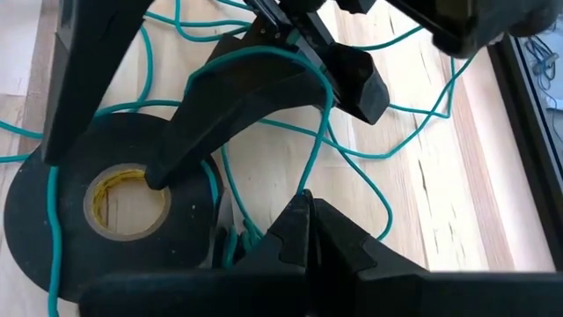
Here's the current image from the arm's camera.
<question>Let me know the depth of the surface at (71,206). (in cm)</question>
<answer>11</answer>
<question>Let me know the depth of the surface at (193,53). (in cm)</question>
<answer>17</answer>
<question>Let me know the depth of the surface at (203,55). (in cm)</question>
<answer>17</answer>
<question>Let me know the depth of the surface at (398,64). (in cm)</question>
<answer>21</answer>
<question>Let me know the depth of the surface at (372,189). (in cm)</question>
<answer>18</answer>
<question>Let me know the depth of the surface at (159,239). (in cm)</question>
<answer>12</answer>
